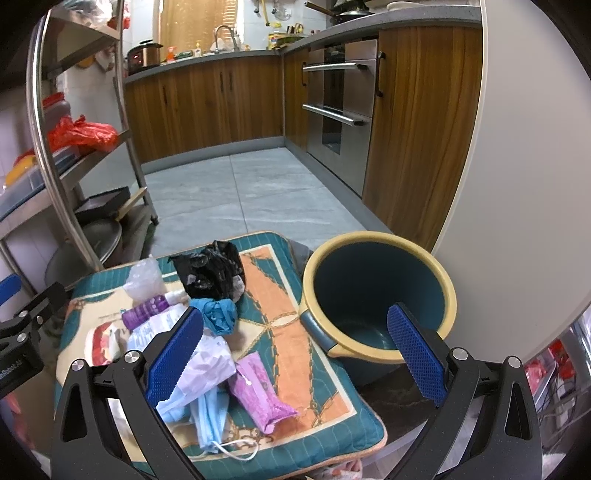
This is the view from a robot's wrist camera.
1. In three-dimensional space, how far apart are the surface at (x=145, y=205) and the blue mask @ (x=209, y=414) in inches?
Approximately 35.7 inches
2. The surface at (x=454, y=91) is how far from the pink packet @ (x=259, y=391) in inches?
Approximately 24.5 inches
3. Of the two, the surface at (x=292, y=96) and the blue mask @ (x=209, y=414), which is closest to the camera?
The blue mask @ (x=209, y=414)
